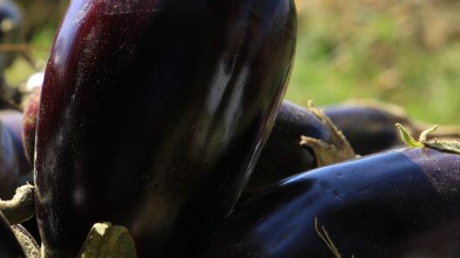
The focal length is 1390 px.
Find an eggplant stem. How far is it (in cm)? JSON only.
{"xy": [326, 148], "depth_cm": 74.2}
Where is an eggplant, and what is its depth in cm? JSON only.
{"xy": [160, 89], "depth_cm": 60.4}
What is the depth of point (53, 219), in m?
0.631
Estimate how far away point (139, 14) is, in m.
0.611
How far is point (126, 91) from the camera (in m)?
0.607
